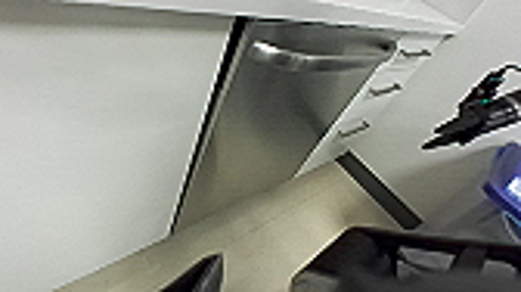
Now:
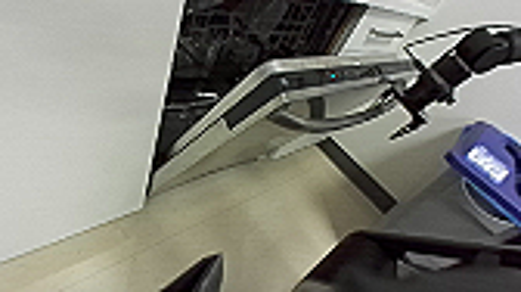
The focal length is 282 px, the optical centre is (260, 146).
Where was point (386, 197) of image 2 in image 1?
[410, 215]
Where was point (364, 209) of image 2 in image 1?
[387, 227]
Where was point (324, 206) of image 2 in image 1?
[345, 223]
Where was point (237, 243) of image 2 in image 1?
[257, 260]
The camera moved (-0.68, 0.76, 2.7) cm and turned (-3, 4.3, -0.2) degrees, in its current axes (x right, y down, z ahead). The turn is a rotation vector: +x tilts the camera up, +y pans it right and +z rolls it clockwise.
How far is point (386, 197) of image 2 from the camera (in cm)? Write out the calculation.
In image 1: (410, 215)
Lens distortion: small
Corrected for the turn = (410, 215) rotated by (3, -4.3, 0.2) degrees = (382, 198)
Disparity in x = 382 - 386 = -4 px, too small to triangulate
Depth ≈ 147.4 cm
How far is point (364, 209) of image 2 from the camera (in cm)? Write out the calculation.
In image 1: (387, 227)
Lens distortion: small
Corrected for the turn = (387, 227) rotated by (3, -4.3, 0.2) degrees = (361, 209)
Disparity in x = 361 - 364 = -3 px, too small to triangulate
Depth ≈ 148.4 cm
